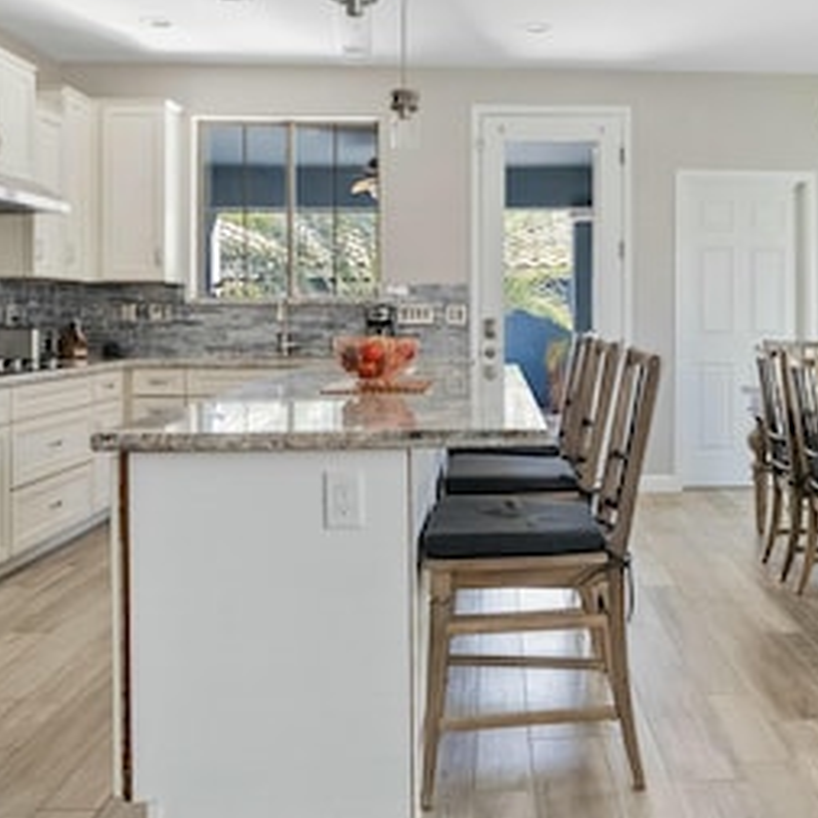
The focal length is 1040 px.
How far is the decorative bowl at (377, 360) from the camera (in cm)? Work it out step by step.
Edge pixels: (335, 355), (417, 355)
True size ≈ 25.2 cm
Size in pixels = 417 - 335 = 82 px
Depth = focal length * true size / size in pixels = 1040 * 25.2 / 82 = 319.6 cm
